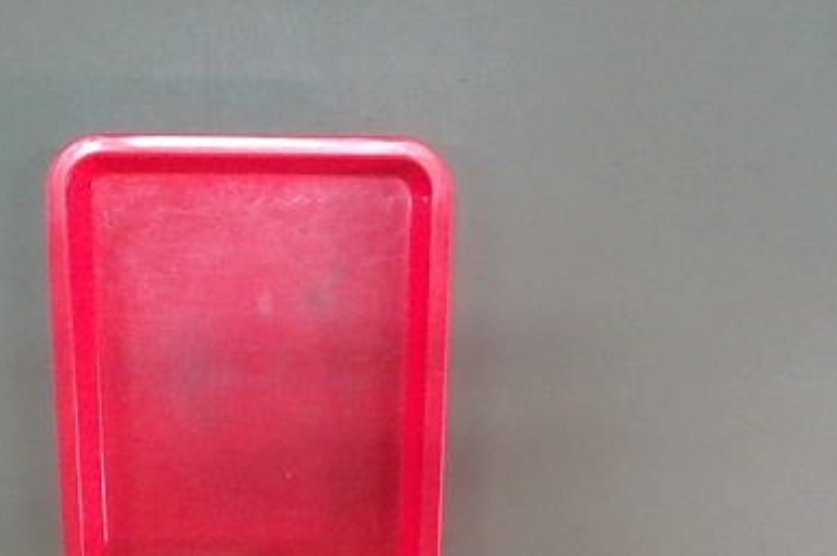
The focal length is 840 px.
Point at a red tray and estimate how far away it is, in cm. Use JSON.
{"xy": [253, 285], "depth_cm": 58.1}
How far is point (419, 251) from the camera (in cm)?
56.9
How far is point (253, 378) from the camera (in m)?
0.592
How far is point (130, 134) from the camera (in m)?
0.561
